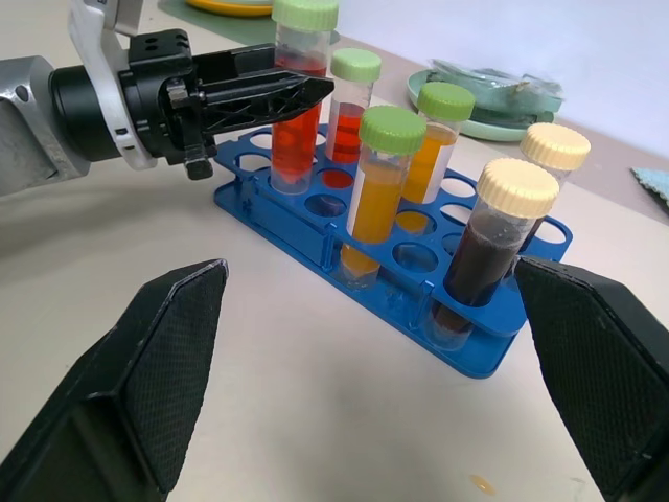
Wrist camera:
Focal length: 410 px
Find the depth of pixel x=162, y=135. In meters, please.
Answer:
Along the camera's viewing axis, pixel x=162, y=135 is 0.213 m out.
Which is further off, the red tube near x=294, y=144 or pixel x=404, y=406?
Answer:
Of the red tube near x=294, y=144 and pixel x=404, y=406, the one sitting further away is the red tube near x=294, y=144.
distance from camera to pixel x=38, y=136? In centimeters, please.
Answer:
Along the camera's viewing axis, pixel x=38, y=136 is 19.5 cm out.
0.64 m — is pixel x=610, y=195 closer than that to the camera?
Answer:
yep
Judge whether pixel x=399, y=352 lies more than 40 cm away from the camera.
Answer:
nope
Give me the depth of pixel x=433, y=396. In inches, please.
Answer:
Pixel x=433, y=396 has a depth from the camera of 9.0 in.
